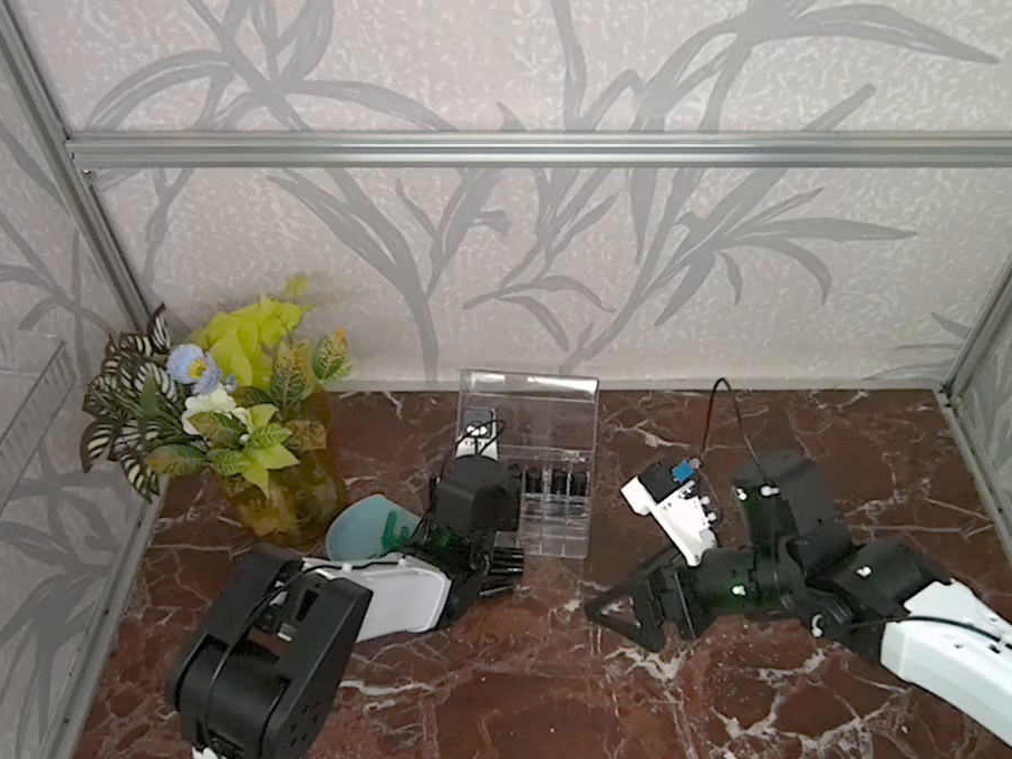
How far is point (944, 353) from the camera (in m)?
1.23
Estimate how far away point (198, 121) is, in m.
0.95
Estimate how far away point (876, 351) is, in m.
1.24
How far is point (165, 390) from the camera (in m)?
0.90
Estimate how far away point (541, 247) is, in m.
1.10
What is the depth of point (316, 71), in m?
0.92
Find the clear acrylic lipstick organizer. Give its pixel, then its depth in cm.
(551, 438), 117.2 cm
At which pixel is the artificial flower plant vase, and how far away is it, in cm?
(239, 399), 90.5 cm
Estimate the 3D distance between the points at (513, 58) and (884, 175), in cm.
48.0
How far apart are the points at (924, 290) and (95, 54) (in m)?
1.08
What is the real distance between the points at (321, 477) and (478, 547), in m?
0.36
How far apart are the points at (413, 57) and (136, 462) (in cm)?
52.7
